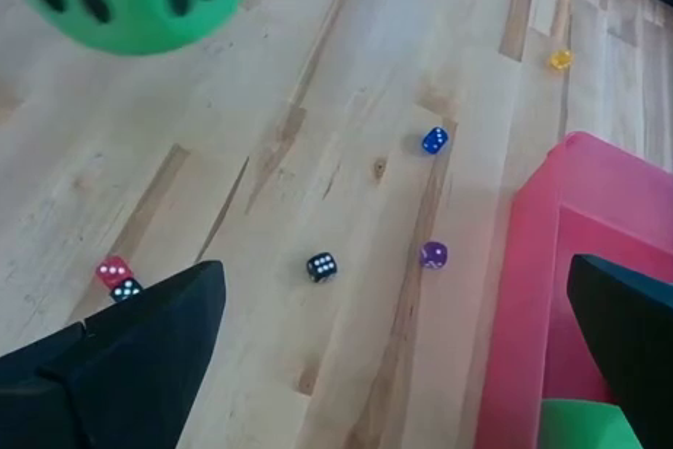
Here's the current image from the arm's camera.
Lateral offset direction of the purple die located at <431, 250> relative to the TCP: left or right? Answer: Right.
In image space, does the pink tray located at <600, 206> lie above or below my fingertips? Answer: Above.
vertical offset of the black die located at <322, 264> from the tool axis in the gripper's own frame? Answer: 7.3 cm down.
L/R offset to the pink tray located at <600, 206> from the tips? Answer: 16.7 cm to the right.
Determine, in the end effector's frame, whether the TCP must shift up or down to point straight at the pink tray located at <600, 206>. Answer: Down.
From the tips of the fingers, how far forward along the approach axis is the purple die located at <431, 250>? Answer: About 18.0 cm.
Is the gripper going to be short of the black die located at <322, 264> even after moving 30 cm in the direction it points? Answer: No.
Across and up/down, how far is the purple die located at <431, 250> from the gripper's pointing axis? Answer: 3.3 cm to the right / 7.7 cm down.
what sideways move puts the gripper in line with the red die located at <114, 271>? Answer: 14.0 cm to the left.
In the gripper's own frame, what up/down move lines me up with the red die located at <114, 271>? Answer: 6.3 cm down.
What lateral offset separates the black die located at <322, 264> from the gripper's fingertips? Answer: 3.4 cm to the left.
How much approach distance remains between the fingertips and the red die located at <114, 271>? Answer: About 12.3 cm.
